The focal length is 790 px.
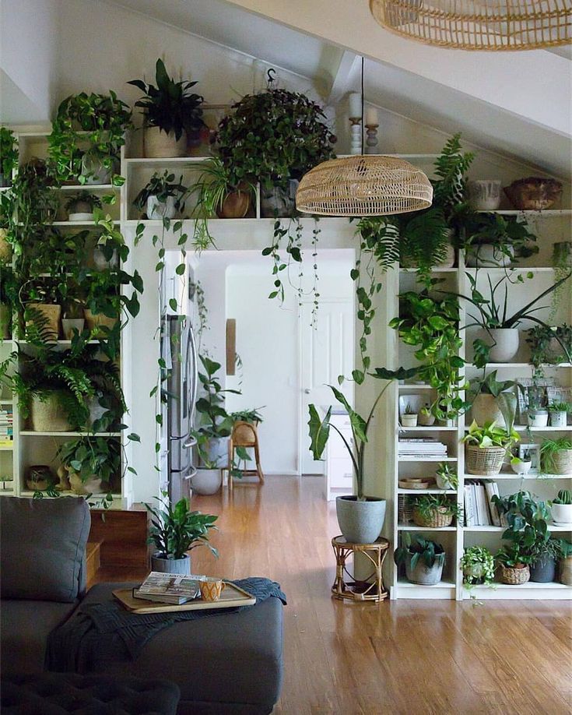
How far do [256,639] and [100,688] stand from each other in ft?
2.70

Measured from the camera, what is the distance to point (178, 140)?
479 centimetres

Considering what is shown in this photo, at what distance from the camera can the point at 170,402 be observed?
530 cm

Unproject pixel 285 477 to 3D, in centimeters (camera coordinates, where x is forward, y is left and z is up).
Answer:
(901, 1, -137)

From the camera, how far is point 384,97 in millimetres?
4742

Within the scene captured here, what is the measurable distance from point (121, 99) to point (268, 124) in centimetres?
104

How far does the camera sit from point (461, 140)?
490 cm

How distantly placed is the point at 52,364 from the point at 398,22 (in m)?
3.31

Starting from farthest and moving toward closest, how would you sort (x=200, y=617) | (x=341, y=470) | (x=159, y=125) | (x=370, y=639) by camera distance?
1. (x=341, y=470)
2. (x=159, y=125)
3. (x=370, y=639)
4. (x=200, y=617)

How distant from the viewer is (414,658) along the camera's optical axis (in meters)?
3.76

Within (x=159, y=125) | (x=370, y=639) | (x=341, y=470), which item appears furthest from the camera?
(x=341, y=470)

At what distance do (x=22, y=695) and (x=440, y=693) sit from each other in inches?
76.0

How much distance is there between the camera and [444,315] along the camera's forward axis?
4.61 meters

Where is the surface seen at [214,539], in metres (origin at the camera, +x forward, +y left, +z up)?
(6.01, 0.55, -1.39)

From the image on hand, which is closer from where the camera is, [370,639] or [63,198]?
[370,639]

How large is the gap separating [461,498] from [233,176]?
2.35 meters

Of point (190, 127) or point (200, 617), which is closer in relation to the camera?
point (200, 617)

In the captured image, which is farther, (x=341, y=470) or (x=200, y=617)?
(x=341, y=470)

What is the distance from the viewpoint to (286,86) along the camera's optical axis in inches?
194

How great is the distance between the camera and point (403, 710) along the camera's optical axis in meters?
3.22

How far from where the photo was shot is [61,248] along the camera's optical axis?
4797mm

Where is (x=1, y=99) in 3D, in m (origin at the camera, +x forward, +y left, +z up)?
(4.36, 1.58, 1.43)

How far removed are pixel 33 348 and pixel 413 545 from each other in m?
2.62
